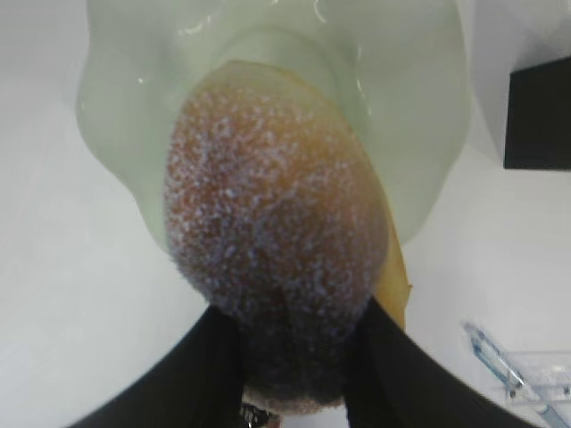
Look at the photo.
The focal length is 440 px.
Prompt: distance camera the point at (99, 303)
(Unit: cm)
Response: Approx. 27.2 centimeters

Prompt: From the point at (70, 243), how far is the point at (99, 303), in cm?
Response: Approx. 4.1 centimeters

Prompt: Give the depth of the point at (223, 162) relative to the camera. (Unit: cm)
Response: Approx. 8.0 centimeters

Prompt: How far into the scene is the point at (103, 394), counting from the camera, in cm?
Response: Approx. 27.6 centimeters

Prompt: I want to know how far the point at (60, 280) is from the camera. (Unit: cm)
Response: Approx. 26.6 centimeters

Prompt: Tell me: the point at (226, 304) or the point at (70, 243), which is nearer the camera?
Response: The point at (226, 304)

